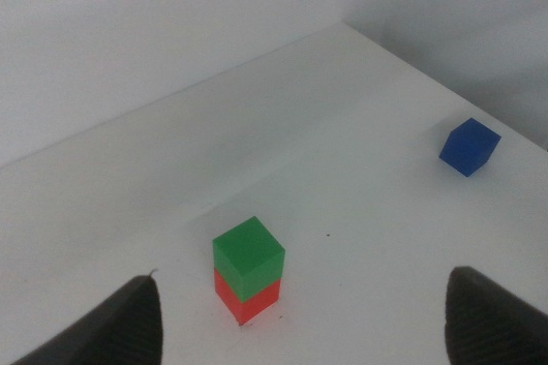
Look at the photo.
How far is the green cube from where the picture was taken in cm? Round it. Leave out the unit. Answer: 43
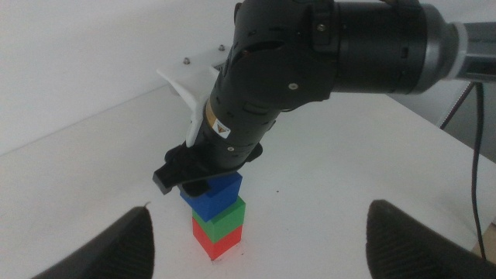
How far is the blue cube from where the picture was taken in cm? Round it. Leave out the unit. Answer: 40
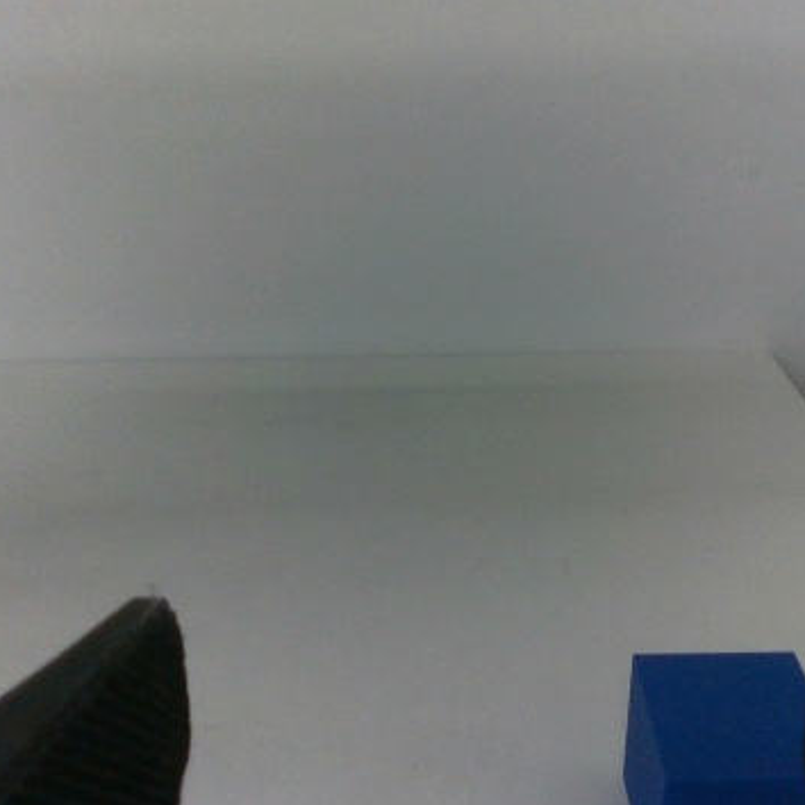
How far is the blue cube from where the picture was taken in cm? Round it. Leave out the unit. Answer: 29
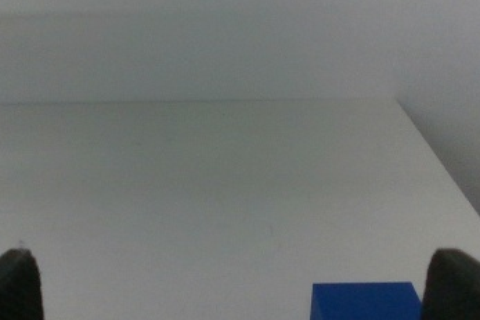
How far is the blue cube from where the picture was taken in cm? Round it. Leave out the unit. Answer: 29
